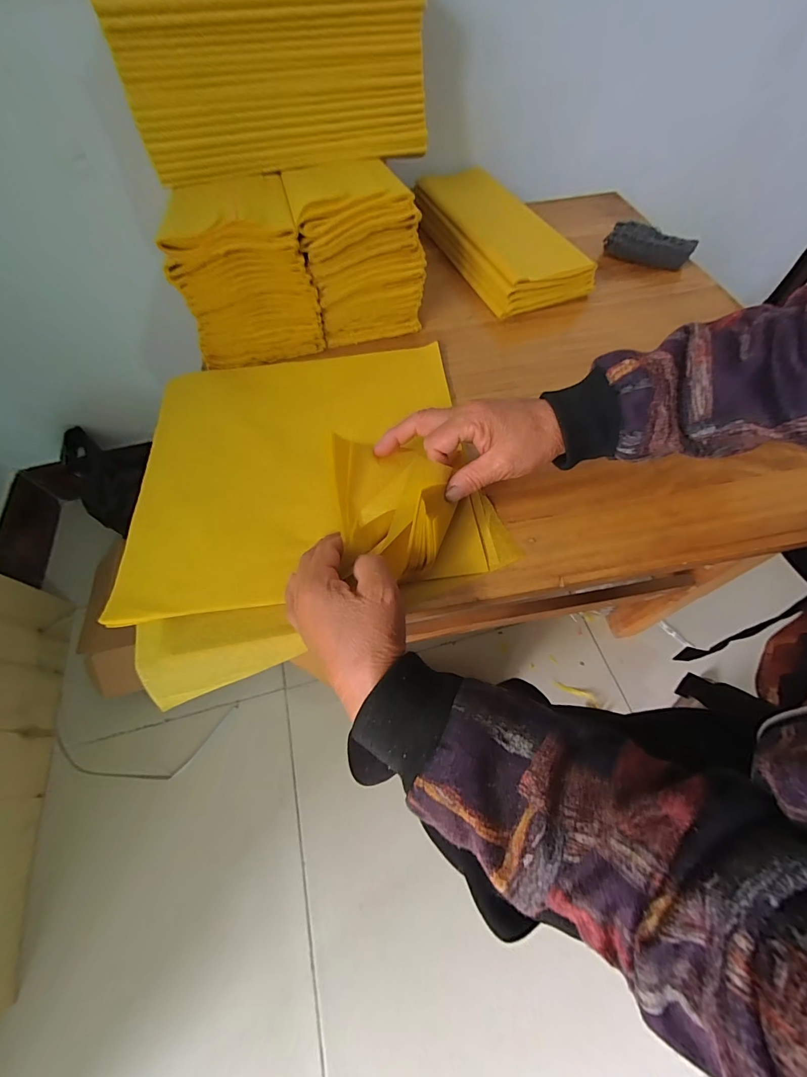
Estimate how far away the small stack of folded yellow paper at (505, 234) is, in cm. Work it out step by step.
Edge pixels: (419, 178), (567, 302)
True size ≈ 27.3 cm
Size in pixels = √((567 − 419)² + (302 − 178)²) = 193 px
Focal length ≈ 380 px
Distance from the camera = focal length × true size / size in pixels = 380 × 27.3 / 193 = 53.8 cm
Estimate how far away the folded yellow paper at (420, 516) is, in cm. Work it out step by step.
Edge pixels: (341, 533), (506, 533)
True size ≈ 13.7 cm
Size in pixels = 506 − 341 = 165 px
Distance from the camera = focal length × true size / size in pixels = 380 × 13.7 / 165 = 31.6 cm
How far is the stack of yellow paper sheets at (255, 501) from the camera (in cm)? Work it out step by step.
Edge pixels: (103, 622), (437, 347)
True size ≈ 43.1 cm
Size in pixels = √((437 − 103)² + (622 − 347)²) = 433 px
Distance from the camera = focal length × true size / size in pixels = 380 × 43.1 / 433 = 37.8 cm
